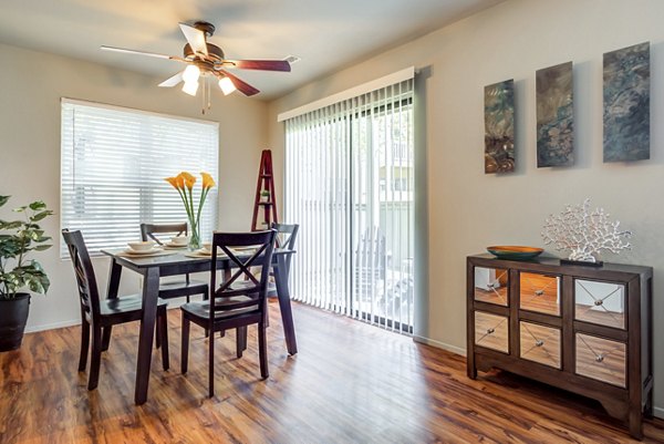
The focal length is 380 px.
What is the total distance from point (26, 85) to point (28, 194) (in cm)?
97

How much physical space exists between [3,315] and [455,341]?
3.52 meters

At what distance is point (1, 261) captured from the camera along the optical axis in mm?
3154

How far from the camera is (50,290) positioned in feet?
11.5

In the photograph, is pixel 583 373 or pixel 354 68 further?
pixel 354 68

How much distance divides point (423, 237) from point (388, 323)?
0.88 m

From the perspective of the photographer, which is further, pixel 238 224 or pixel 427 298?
pixel 238 224

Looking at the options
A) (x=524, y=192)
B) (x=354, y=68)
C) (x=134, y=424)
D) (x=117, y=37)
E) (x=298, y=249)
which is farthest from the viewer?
(x=298, y=249)

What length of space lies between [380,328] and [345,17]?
2.60 meters

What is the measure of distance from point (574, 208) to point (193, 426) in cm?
246

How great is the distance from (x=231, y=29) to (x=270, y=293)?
84.3 inches

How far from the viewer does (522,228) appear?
252 centimetres

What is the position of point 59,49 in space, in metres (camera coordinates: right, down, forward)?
(-2.43, -1.54, 3.37)

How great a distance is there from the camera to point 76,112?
143 inches

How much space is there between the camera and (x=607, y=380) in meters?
1.89

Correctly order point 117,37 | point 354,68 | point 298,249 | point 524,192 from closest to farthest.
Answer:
1. point 524,192
2. point 117,37
3. point 354,68
4. point 298,249

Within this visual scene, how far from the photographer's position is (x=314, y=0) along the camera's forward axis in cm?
258

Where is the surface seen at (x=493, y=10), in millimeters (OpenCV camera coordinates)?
(1130, -1483, 2652)

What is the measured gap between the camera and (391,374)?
8.28ft

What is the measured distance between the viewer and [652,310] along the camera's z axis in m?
2.02

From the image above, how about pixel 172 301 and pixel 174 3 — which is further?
pixel 172 301

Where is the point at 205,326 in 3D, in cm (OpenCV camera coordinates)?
(-78, 64, 232)

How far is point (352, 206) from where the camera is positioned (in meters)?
3.77
